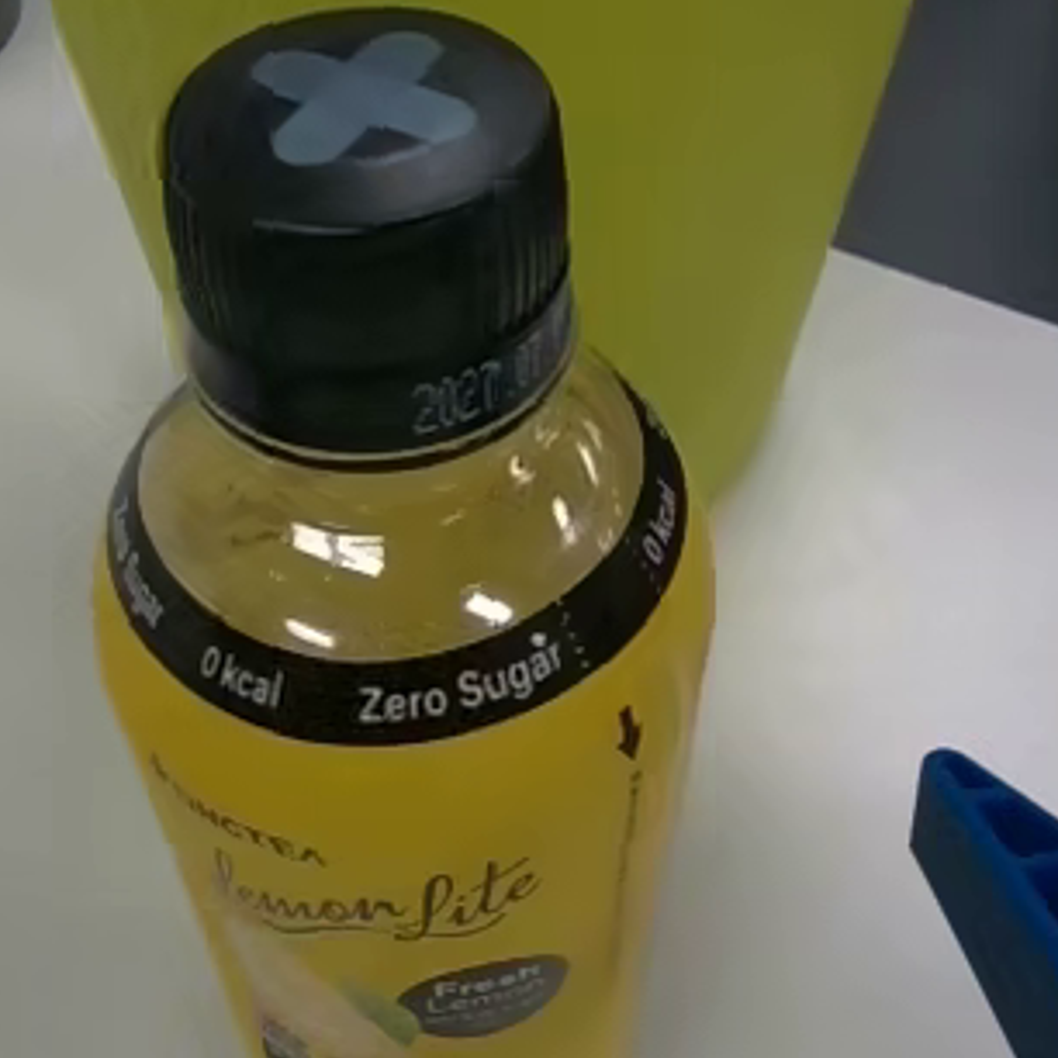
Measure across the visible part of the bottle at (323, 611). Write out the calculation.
Real span ~ 5.7 cm
Endpoints: (97, 578), (699, 668)
Apparent span = sqrt((699 - 97)**2 + (668 - 578)**2) = 609 px
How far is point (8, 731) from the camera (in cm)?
30.1
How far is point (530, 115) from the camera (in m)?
0.098
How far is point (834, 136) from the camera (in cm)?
25.7
